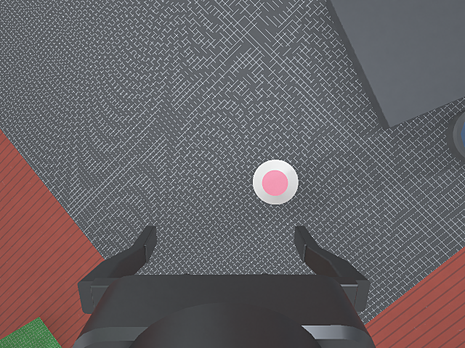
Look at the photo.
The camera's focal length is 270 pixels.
The box at (404, 53) is located 41 cm from the end effector's fingertips.
Point (171, 97) is located 37 cm from the end effector's fingertips.
The bottle at (275, 182) is located 15 cm from the end effector's fingertips.
